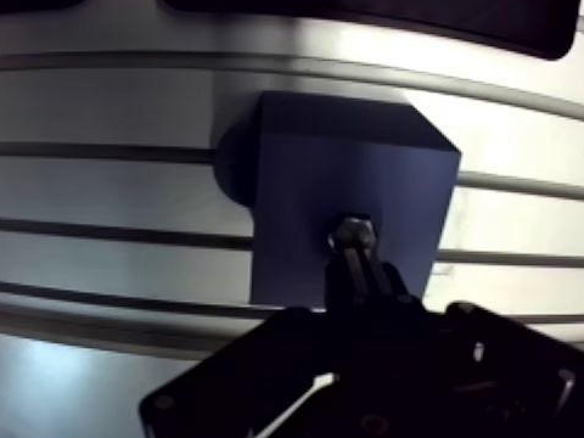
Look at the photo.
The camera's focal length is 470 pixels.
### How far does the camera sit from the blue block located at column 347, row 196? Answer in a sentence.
The blue block located at column 347, row 196 has a depth from the camera of 16.8 centimetres.

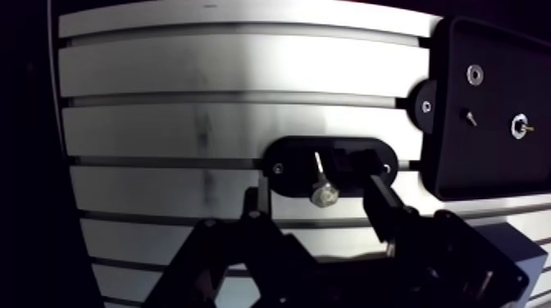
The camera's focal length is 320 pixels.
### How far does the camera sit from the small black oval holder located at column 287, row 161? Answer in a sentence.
The small black oval holder located at column 287, row 161 has a depth from the camera of 22.4 centimetres.

